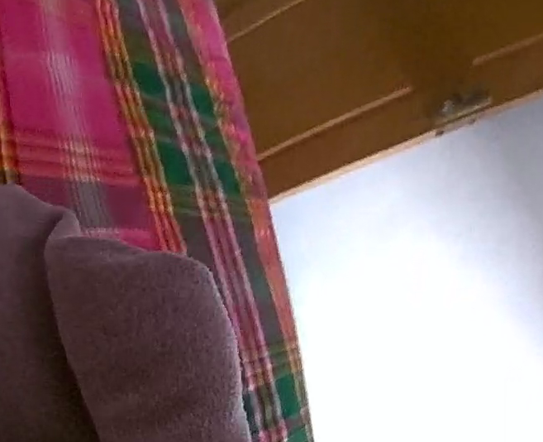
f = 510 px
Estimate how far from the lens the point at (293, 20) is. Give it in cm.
166.0 cm
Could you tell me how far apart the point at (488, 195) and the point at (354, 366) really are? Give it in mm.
675 mm
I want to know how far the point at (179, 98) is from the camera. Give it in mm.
438 mm
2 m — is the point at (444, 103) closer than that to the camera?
yes
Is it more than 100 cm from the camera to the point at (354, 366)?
yes
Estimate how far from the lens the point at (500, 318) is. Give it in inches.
54.0 in
